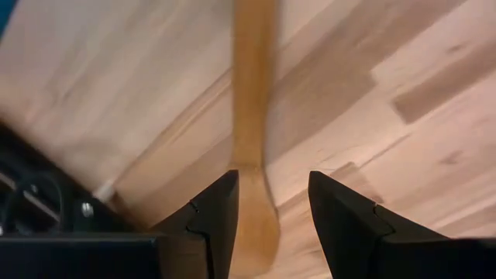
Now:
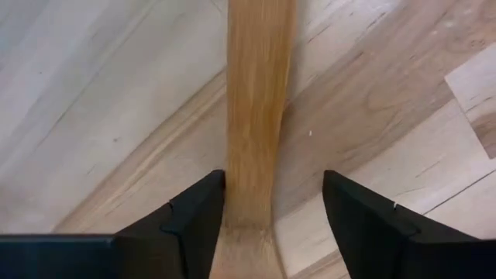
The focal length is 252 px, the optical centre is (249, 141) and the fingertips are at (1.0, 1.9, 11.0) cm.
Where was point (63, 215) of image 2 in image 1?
[132, 159]
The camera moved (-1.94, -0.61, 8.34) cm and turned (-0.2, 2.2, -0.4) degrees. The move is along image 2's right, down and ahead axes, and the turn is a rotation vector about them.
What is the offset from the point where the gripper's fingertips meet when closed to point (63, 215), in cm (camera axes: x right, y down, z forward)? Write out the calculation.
In image 1: (132, 159)
Lens distortion: small
With the camera's turn undone = (132, 159) rotated by (0.2, -2.2, 0.4) degrees = (120, 158)
Disparity in x = 120 - 63 = 57 px
Pixels from centre = 120 - 249 = -129 px
Depth = (focal length * move right - pixels from centre * move ahead) / disparity = (252 * (-1.94) - (-129) * 8.34) / 57 = (-488.88 - (-1075.86)) / 57 = 586.98 / 57 = 10.3 cm
Right of the camera = (x - centre x) * depth / focal length = (63 - 249) * 10.3 / 252 = -7.6 cm
Down from the camera = (y - centre y) * depth / focal length = (215 - 141) * 10.3 / 252 = 3.0 cm
From the fingertips = (right, down, depth) - fingertips = (-7.6, 3.0, 10.3) - (1.0, 1.9, 11.0) = (-8.6, 1.1, -0.7) cm
Would closing now pinch that exact spot? no
